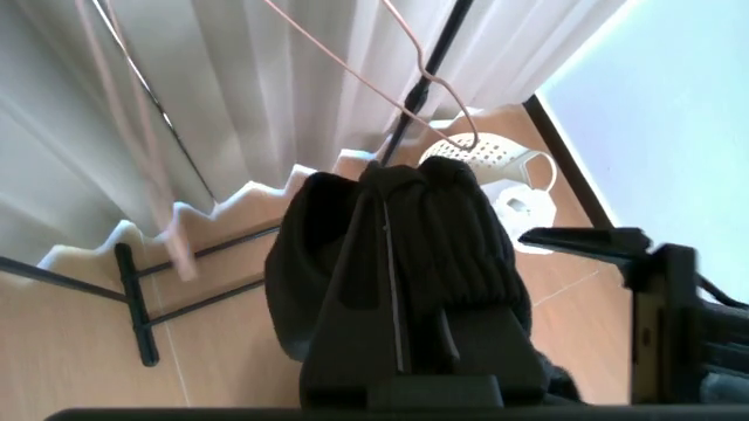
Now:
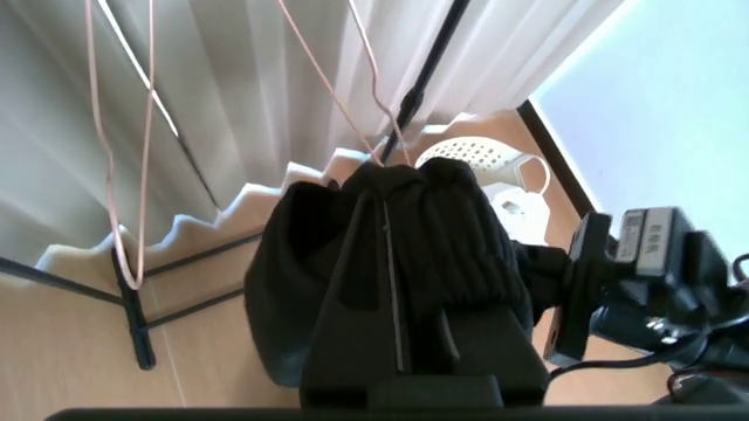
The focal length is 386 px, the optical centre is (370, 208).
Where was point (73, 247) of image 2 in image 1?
[77, 248]
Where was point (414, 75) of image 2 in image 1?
[419, 70]
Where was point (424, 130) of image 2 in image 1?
[429, 126]
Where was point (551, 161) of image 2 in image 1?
[558, 158]
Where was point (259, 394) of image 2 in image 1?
[262, 392]
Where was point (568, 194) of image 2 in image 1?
[575, 193]
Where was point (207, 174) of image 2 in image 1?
[209, 171]
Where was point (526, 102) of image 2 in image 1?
[532, 96]
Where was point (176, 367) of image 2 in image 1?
[179, 364]
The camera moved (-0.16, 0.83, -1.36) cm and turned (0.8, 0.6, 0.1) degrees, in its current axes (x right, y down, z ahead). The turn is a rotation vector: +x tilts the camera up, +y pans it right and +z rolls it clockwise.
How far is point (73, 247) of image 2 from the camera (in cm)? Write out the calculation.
Same point in image 1: (77, 248)
Lens distortion: small
Corrected for the turn = (77, 248) rotated by (-0.8, -0.6, -0.1) degrees = (70, 254)
Parallax in y = 254 - 247 = 7 px, too small to triangulate
Depth by eye ≈ 121.7 cm
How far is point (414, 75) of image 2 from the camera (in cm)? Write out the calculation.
Same point in image 1: (419, 70)
Lens distortion: small
Corrected for the turn = (419, 70) rotated by (-0.8, -0.6, -0.1) degrees = (414, 76)
Parallax in y = 76 - 75 = 1 px, too small to triangulate
Depth by eye ≈ 113.9 cm
